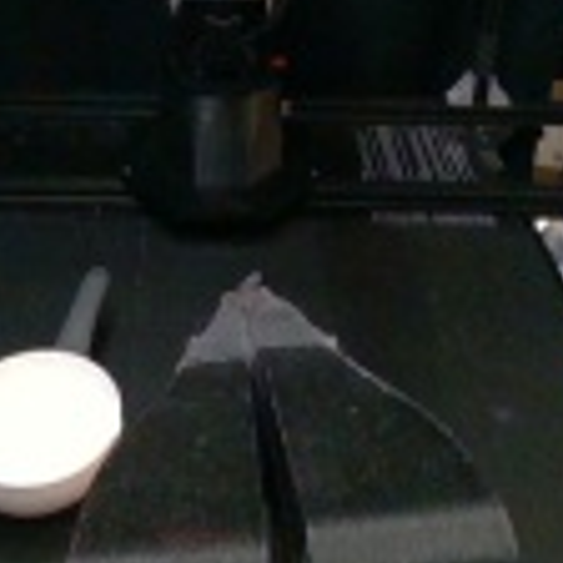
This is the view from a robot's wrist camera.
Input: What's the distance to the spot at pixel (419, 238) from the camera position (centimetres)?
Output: Depth: 76.5cm.
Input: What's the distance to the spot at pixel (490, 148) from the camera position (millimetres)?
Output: About 905mm.
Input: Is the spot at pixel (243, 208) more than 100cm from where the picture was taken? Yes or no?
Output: No
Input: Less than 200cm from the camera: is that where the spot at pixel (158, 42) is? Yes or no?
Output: Yes
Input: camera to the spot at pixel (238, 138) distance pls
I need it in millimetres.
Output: 748mm from the camera.
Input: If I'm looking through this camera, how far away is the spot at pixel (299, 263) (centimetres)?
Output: Maybe 72.7cm.
